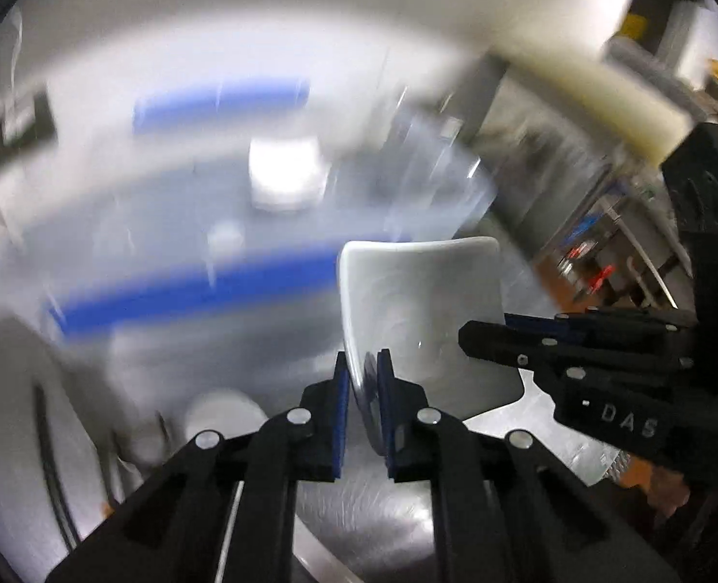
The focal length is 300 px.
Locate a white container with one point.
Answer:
(286,175)

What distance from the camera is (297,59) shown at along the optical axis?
27.9 centimetres

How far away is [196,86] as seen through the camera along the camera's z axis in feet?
0.838

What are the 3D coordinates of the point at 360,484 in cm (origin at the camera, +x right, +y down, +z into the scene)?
(0.1, 16.4, 21.5)

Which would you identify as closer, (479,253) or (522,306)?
(479,253)

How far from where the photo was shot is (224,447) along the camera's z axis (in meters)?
0.067

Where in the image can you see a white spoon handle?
(334, 581)

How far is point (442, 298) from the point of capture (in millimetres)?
170

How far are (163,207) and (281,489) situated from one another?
41.0 cm

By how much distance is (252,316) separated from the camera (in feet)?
0.934

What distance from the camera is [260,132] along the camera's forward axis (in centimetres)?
34.3

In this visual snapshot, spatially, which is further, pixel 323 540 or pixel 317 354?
pixel 317 354

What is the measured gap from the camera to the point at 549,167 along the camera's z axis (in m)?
0.340

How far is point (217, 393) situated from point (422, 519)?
0.216 metres

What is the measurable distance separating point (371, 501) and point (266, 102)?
45.2 centimetres

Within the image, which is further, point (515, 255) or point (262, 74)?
point (515, 255)

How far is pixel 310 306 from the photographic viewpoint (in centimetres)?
30.4

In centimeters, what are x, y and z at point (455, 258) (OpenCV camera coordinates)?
(5.7, -2.0, 17.0)

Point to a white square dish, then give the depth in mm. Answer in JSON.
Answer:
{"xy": [422, 306], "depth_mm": 167}

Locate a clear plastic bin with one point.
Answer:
(193,247)

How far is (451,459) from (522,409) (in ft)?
0.926
